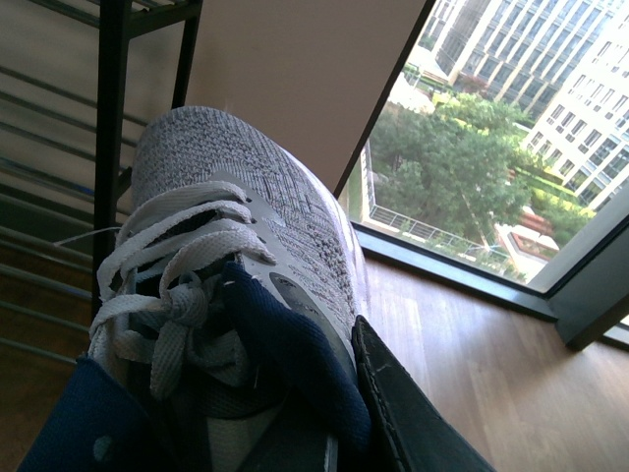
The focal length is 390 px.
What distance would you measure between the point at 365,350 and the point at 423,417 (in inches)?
0.74

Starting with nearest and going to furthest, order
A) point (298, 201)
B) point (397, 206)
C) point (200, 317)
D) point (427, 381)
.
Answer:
point (200, 317)
point (298, 201)
point (427, 381)
point (397, 206)

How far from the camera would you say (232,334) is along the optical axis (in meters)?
0.09

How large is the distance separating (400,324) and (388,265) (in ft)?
0.67

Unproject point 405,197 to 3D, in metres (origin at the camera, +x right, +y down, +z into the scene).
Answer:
(0.238, -0.114, 1.032)

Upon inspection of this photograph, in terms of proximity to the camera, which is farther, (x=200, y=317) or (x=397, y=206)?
(x=397, y=206)

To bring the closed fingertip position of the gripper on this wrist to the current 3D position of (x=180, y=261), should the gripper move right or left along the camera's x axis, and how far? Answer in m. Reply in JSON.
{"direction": "left", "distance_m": 0.040}

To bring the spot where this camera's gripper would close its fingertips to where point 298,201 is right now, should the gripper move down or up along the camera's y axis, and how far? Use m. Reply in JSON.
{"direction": "up", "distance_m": 0.037}

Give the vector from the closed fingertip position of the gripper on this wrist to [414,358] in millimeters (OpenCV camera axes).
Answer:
(210, 235, 755)

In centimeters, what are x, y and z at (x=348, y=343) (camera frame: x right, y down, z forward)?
(0.7, 2.2, 8.3)

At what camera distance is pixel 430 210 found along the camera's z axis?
105.1cm

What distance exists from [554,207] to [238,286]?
1.15 metres

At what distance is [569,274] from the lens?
116.5 centimetres

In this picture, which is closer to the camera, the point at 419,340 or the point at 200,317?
the point at 200,317

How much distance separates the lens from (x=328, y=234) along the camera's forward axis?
139 millimetres

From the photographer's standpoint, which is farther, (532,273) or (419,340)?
(532,273)

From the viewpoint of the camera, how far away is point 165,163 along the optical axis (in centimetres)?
15.4

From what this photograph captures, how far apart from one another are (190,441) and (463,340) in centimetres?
98.0

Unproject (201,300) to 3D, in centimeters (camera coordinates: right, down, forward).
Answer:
(-2.7, 1.4, 9.3)

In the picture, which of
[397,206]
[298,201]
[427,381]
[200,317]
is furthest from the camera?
[397,206]

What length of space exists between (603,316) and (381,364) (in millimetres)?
1259

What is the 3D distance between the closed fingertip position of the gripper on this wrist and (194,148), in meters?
0.10

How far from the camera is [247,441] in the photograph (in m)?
0.08

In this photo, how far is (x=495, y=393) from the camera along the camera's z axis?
34.23 inches

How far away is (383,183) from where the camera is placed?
3.325 feet

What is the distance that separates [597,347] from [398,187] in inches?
32.19

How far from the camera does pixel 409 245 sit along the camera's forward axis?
1.15 meters
